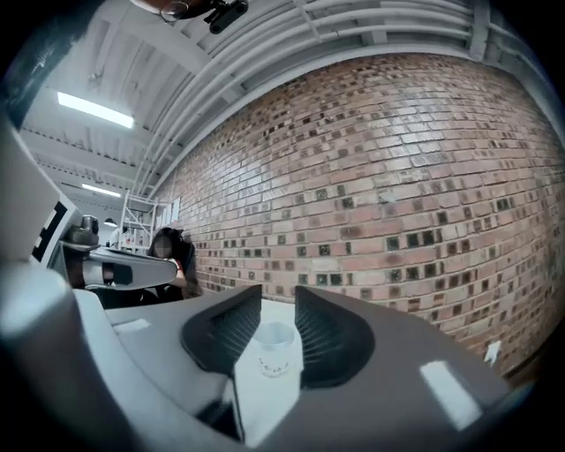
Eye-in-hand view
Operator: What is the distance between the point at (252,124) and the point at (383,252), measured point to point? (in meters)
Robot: 1.123
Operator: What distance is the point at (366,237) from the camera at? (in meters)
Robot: 0.426
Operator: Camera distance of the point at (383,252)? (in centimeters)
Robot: 38.8
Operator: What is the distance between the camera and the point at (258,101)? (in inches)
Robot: 35.9
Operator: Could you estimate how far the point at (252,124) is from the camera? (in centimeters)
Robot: 86.9
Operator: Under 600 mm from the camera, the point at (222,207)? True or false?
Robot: False
